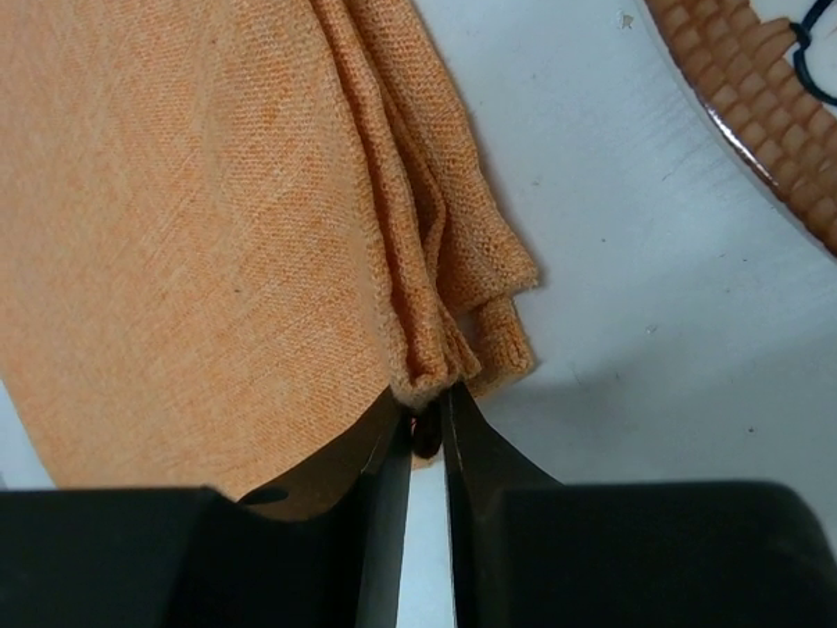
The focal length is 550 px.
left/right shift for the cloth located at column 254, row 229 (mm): left: 58
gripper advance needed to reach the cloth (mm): 57
